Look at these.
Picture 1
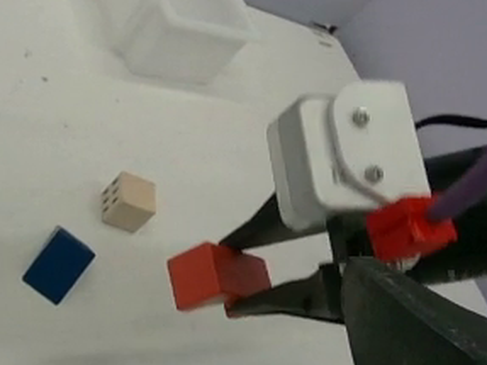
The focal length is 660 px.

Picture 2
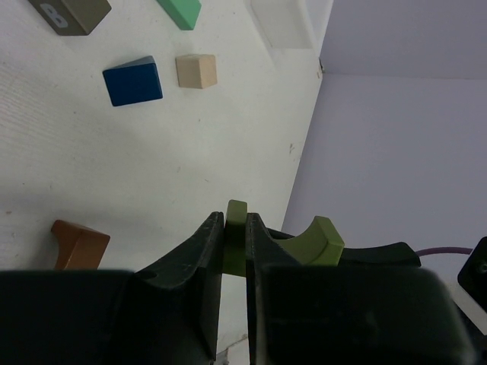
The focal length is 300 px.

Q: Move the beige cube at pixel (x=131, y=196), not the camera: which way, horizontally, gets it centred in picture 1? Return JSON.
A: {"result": "right"}
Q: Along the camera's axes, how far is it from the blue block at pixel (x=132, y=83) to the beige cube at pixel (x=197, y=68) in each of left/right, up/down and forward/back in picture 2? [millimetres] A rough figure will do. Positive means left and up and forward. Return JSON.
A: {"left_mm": -43, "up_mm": 32, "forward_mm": 53}
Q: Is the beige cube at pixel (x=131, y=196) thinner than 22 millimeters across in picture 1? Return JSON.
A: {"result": false}
